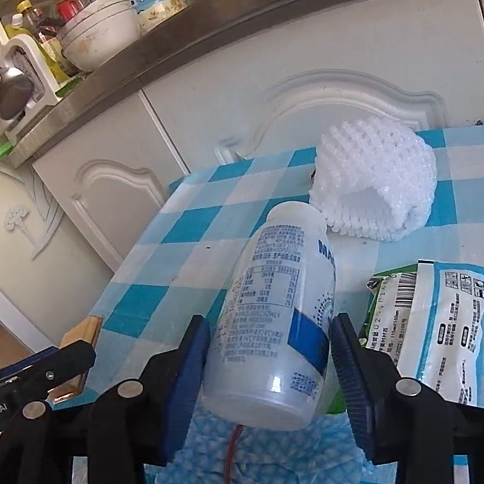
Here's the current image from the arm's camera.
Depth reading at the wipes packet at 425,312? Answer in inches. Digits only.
5.8

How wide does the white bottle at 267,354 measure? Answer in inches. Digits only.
1.5

